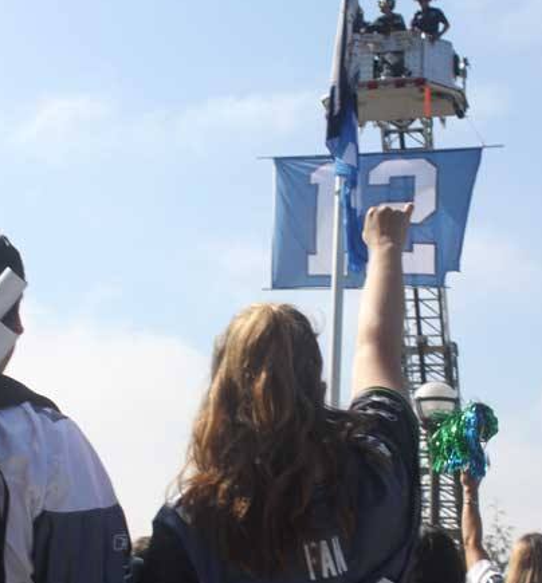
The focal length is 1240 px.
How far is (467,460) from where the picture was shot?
6.10 m

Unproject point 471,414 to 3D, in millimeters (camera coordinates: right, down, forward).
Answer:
(1011, 622, 6249)

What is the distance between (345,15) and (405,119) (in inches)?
751

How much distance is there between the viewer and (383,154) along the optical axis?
34.8 feet

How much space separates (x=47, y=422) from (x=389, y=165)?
832cm

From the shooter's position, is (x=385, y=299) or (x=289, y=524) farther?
(x=385, y=299)

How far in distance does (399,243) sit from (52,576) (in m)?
1.29

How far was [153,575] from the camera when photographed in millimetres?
2502

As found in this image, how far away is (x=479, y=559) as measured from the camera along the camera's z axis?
576 centimetres

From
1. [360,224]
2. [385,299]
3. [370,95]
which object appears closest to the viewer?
[385,299]

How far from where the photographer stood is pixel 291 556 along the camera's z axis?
8.18 feet

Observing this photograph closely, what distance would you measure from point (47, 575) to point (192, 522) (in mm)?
311

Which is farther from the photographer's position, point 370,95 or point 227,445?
point 370,95

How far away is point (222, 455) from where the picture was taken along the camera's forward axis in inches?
100

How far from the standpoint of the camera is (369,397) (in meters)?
2.85

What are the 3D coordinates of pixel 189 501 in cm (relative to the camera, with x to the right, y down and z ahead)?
(-17, 43, 253)

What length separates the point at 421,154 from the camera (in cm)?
1082

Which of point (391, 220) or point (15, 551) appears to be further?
point (391, 220)

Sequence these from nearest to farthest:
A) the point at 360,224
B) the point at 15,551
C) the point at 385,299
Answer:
the point at 15,551
the point at 385,299
the point at 360,224

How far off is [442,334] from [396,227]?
97.2ft

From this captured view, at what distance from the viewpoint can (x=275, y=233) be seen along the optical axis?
10996 millimetres

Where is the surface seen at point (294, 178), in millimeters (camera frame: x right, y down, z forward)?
(209, -1000, 11066)

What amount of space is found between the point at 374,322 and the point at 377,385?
0.56 ft
